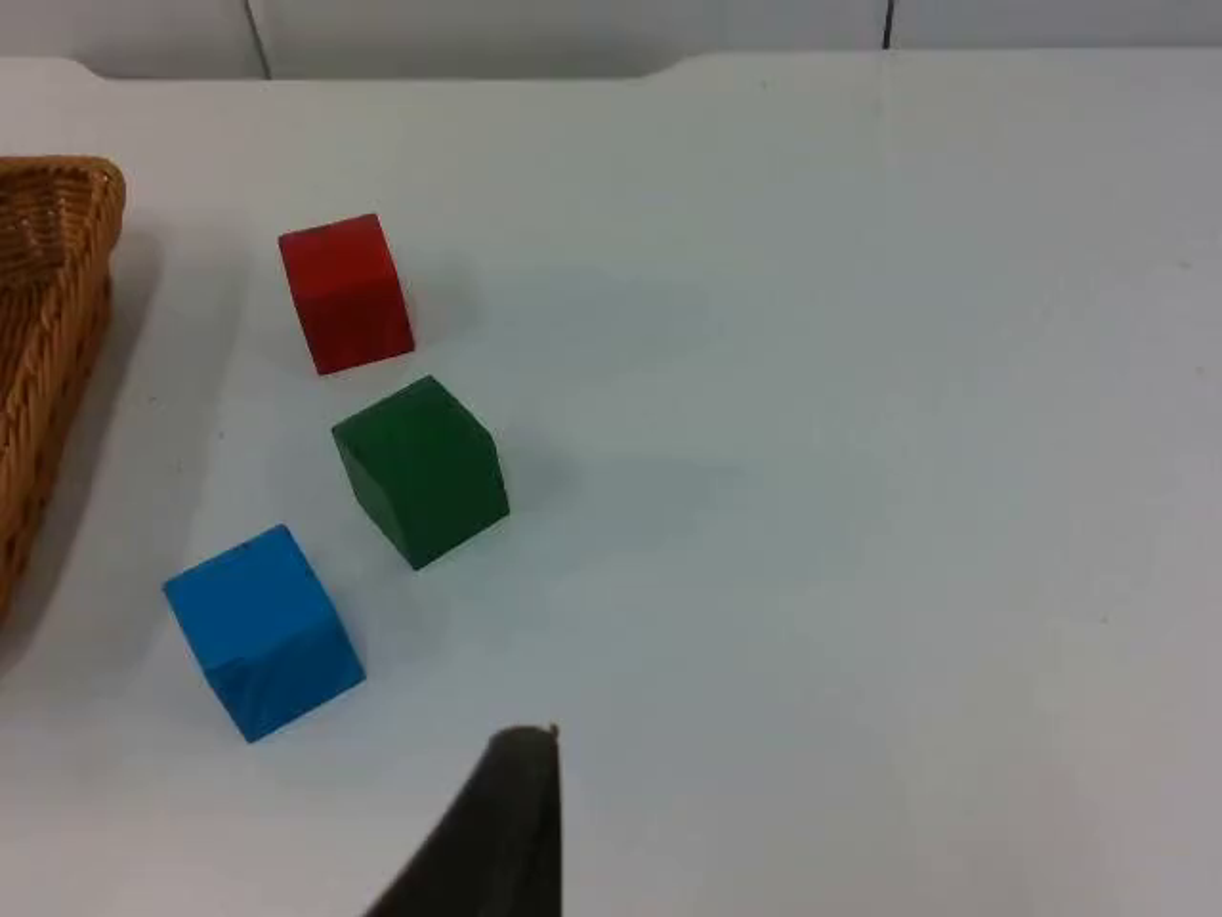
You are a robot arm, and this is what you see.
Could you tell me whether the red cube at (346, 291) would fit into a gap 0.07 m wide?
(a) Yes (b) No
(a)
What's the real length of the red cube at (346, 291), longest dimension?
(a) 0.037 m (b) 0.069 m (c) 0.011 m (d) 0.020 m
(b)
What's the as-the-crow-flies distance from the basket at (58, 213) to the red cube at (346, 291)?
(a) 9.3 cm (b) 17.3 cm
(b)
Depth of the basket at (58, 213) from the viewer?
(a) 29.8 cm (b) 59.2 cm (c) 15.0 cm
(b)
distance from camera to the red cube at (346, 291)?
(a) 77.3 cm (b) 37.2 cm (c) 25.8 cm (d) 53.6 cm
(d)
